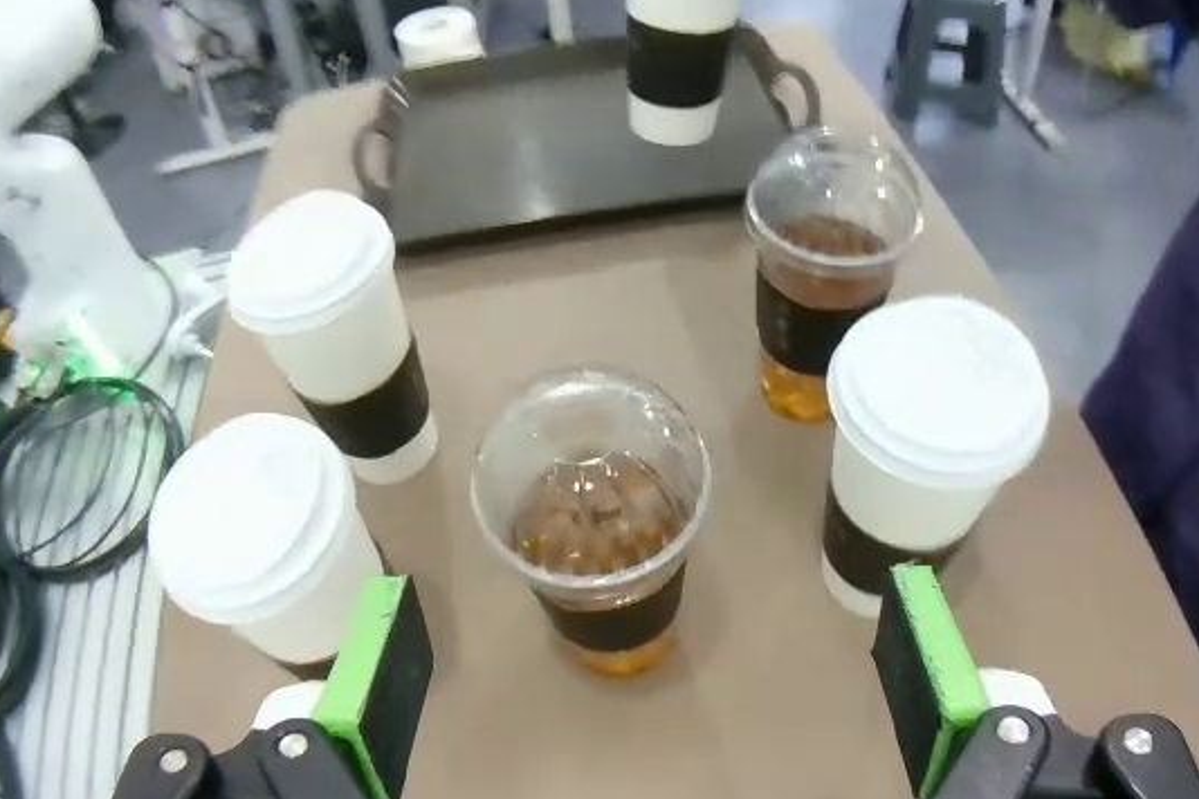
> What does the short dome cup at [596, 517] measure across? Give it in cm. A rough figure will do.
8
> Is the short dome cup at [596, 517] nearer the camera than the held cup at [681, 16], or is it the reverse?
short dome cup
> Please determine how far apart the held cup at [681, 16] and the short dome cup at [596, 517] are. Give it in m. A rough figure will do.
0.34
